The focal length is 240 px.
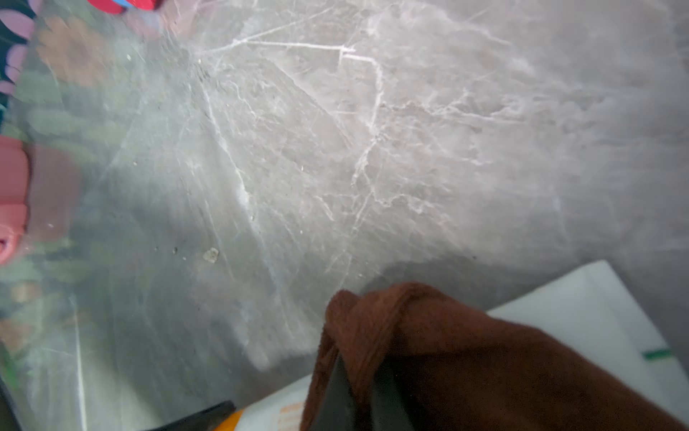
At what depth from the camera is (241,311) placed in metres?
0.131

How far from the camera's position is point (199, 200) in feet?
0.503

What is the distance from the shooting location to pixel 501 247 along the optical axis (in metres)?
0.089

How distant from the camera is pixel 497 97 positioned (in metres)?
0.095

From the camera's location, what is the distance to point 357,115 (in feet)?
0.383

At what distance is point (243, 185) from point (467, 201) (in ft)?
0.389

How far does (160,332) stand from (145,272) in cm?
4.0

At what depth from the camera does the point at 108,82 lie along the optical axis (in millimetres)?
216

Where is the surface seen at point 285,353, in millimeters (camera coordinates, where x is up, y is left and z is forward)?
(-65, 33, 118)

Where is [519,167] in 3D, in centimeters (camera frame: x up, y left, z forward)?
(1.5, -6.2, 8.9)

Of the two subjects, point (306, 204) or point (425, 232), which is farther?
point (306, 204)

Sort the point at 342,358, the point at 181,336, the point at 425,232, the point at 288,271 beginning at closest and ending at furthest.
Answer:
1. the point at 342,358
2. the point at 425,232
3. the point at 288,271
4. the point at 181,336

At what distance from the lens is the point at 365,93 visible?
4.59 inches

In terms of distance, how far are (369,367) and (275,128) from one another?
11.8 cm

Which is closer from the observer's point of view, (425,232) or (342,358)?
(342,358)

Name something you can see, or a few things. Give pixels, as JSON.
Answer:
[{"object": "brown cloth", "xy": [484, 357]}]

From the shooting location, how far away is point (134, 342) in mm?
163
